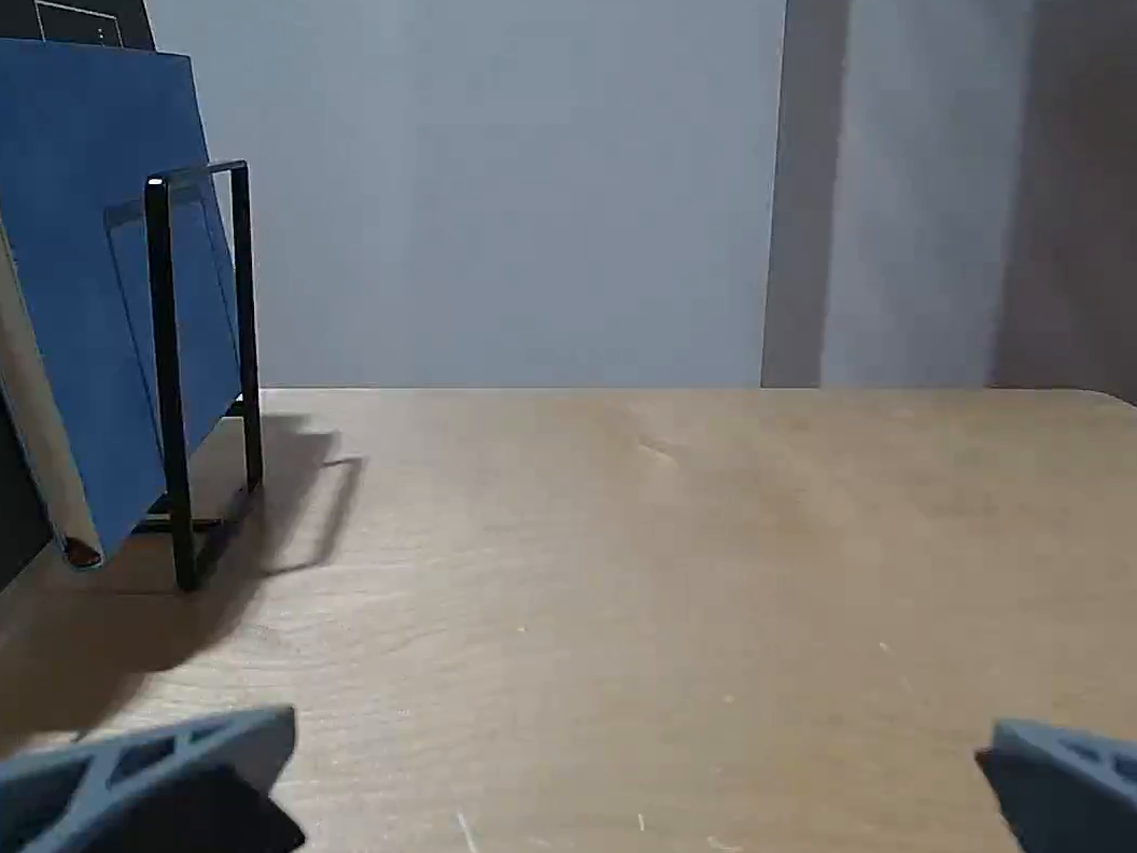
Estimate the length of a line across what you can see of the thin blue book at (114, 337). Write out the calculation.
Actual span ≈ 13.9 cm
Opposite edges: (40, 39), (155, 500)
Apparent span = sqrt((155 - 40)^2 + (500 - 39)^2) = 475 px
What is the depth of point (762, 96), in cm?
140.3
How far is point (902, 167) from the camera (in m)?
1.660
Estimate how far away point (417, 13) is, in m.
1.307
